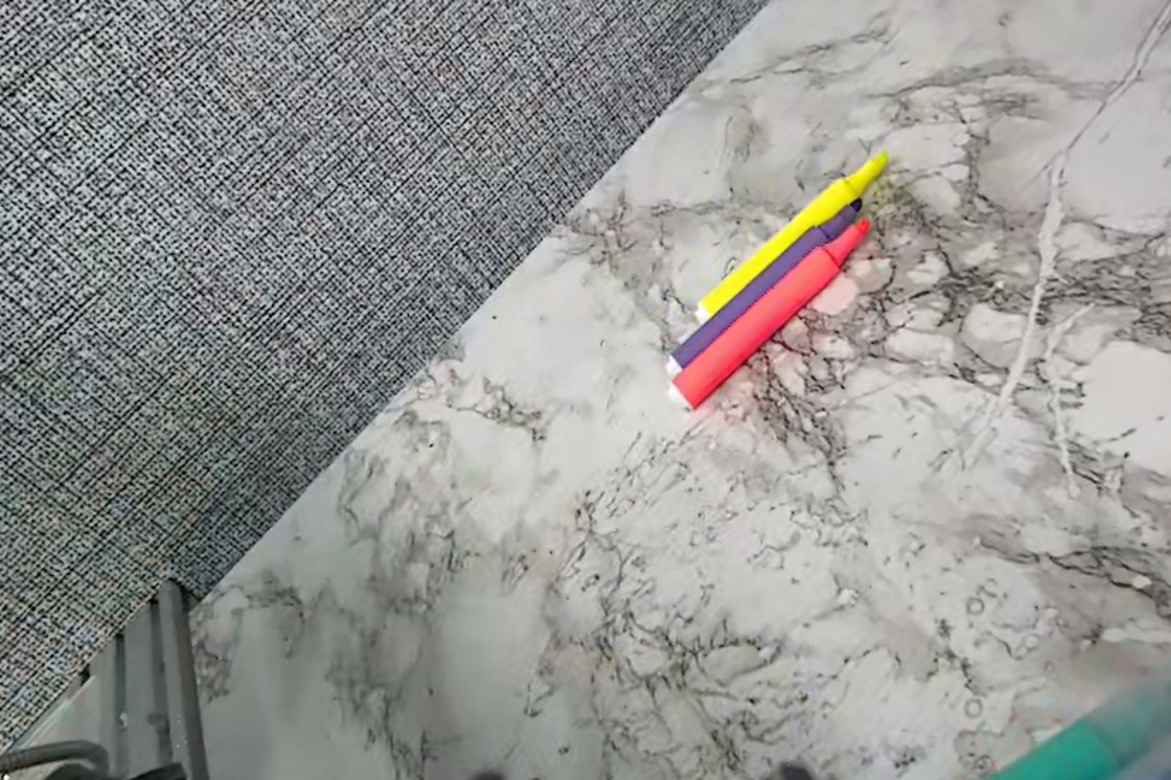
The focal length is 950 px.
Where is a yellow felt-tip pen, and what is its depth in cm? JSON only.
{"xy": [844, 193], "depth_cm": 47.3}
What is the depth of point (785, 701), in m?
0.312
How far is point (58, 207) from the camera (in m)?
0.597
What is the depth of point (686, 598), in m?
0.368
